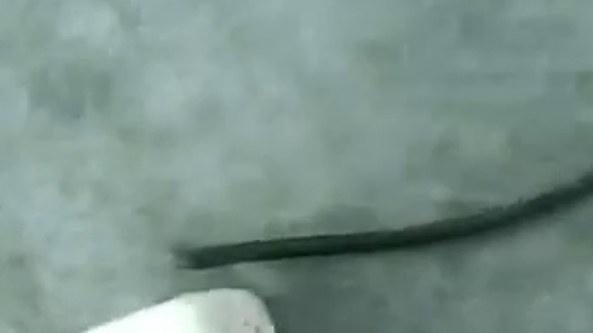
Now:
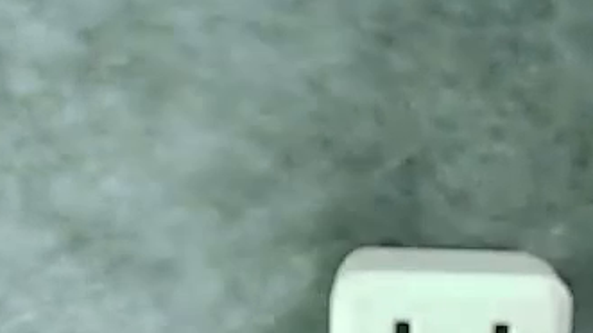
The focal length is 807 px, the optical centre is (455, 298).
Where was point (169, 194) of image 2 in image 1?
out of view
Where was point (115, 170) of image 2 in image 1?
out of view
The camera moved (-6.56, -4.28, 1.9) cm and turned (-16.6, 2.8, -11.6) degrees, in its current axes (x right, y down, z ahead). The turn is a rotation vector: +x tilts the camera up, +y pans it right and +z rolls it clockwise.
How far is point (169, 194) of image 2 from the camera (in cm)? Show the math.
Match in image 1: out of view, so can't triangulate
Estimated depth ≈ 10.9 cm
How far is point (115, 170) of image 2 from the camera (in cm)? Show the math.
Match in image 1: out of view, so can't triangulate
Estimated depth ≈ 10.8 cm
